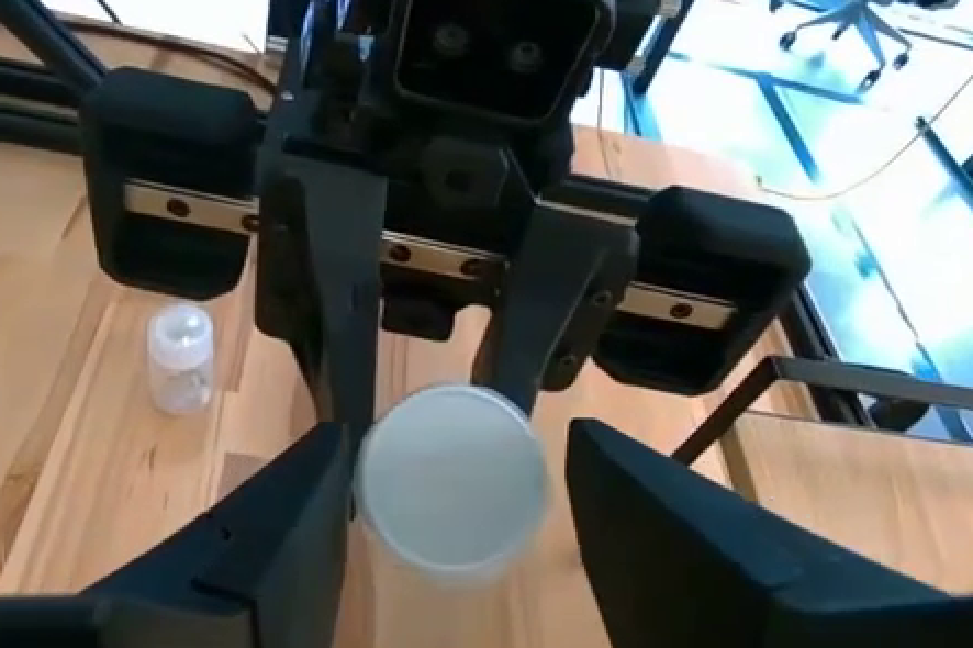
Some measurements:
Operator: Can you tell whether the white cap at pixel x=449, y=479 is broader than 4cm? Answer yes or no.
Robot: No
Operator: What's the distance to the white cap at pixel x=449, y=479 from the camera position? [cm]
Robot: 10.4
